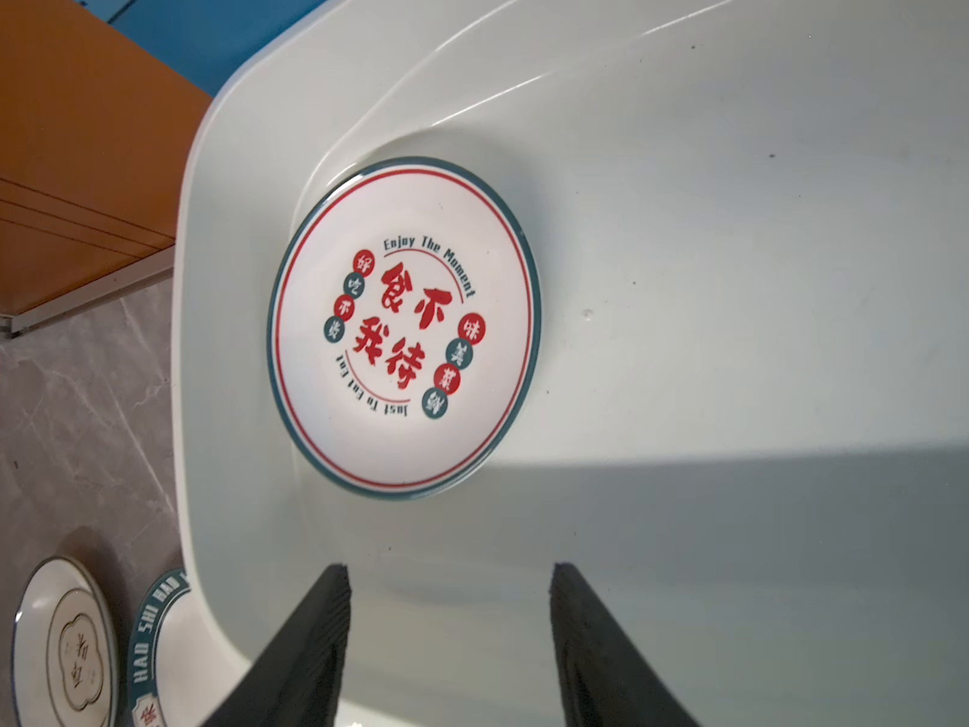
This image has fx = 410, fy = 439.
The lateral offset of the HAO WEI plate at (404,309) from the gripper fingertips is 2.6 cm to the left.
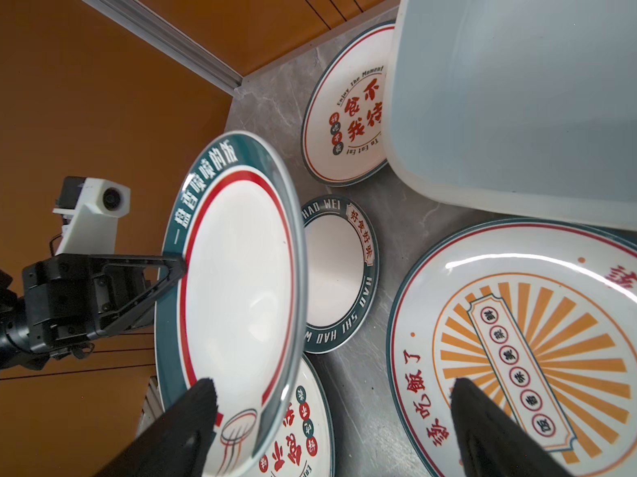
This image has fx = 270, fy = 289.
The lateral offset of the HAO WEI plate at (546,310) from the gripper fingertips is 15.4 cm to the right.
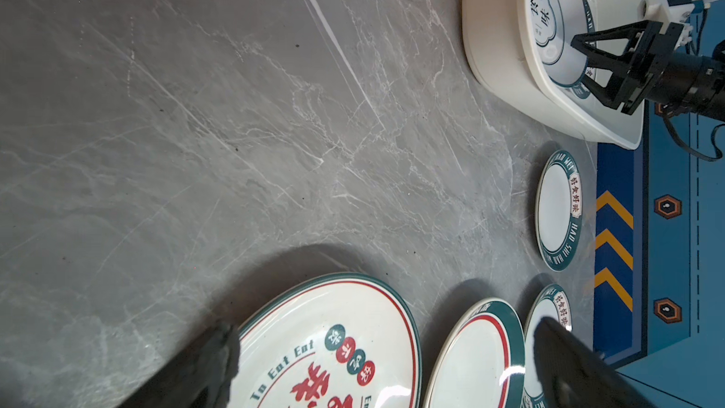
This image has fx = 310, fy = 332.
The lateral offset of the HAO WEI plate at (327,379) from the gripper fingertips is 4.3 cm to the left.
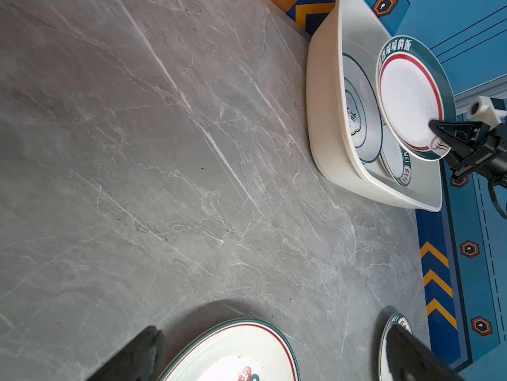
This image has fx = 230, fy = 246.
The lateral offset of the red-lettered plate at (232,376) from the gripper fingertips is 4.3 cm to the left.
